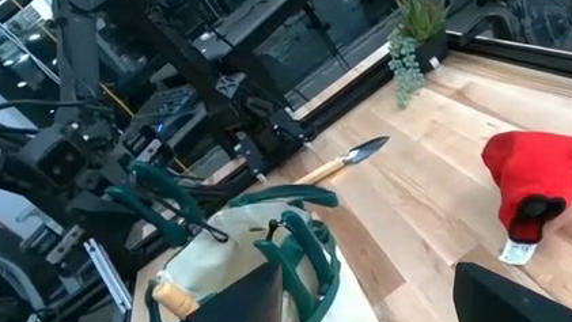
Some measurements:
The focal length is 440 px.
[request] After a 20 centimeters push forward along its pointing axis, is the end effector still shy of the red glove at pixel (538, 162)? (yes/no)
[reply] Yes
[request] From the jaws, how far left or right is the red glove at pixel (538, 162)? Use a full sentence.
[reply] The left/right gap between the gripper fingers and the red glove at pixel (538, 162) measures 6.8 inches to the right.
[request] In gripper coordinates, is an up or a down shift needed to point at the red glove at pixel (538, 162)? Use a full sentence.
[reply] In the gripper's own frame, pointing straight at the red glove at pixel (538, 162) requires the gripper to move down.
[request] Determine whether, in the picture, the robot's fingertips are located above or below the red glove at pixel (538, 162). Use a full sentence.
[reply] In the picture, the robot's fingertips are below the red glove at pixel (538, 162).
